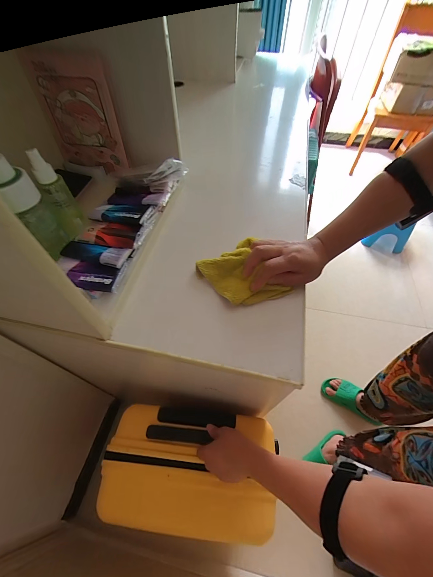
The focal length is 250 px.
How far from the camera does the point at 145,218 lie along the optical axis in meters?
0.432

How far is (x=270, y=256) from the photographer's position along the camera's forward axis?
0.381m

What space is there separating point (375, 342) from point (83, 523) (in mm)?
1370

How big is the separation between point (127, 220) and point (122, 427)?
432mm

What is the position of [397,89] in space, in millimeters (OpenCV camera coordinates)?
(1167, -1282, 1586)

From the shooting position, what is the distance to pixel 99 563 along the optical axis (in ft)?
2.087

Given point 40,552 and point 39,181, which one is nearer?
point 39,181

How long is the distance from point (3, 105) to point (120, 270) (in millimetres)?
407

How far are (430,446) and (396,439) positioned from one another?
12.2cm

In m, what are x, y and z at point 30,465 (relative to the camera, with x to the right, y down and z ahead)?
(-0.522, 0.496, 0.691)

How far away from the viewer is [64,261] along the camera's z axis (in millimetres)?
385

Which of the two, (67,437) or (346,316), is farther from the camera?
(346,316)

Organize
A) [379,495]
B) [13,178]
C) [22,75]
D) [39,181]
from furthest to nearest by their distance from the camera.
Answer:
[22,75], [39,181], [13,178], [379,495]

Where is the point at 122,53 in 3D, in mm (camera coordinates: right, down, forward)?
(-128, -320, 336)

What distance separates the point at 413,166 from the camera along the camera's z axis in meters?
0.336

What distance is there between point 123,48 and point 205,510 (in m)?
0.744

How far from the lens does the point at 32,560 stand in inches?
22.08

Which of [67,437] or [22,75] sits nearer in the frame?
[22,75]

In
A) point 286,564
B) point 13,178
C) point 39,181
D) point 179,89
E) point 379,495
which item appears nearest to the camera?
point 379,495

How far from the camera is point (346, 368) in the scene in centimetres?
114.0

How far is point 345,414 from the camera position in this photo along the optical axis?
104.5cm

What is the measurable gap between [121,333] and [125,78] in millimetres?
416

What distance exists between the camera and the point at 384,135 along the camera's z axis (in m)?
2.106
